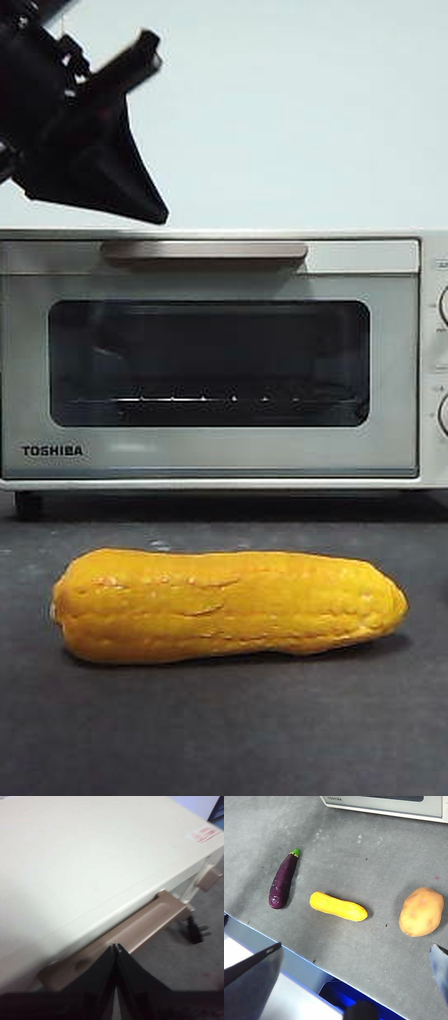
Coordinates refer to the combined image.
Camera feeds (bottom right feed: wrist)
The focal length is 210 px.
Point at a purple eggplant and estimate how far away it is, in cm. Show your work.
Pixel: (284, 880)
Endpoints: (275, 908), (290, 852)
Apparent size = √((290 - 275)² + (908 - 852)²) = 58 px
Real size ≈ 14.7 cm
Depth = focal length · real size / apparent size = 210 · 14.7 / 58 = 53.2 cm
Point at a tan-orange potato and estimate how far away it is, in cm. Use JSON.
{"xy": [421, 912], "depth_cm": 32.9}
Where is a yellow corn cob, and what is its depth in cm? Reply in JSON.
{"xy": [338, 906], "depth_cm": 41.2}
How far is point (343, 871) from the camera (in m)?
0.479
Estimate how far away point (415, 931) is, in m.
0.333
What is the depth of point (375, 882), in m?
0.441
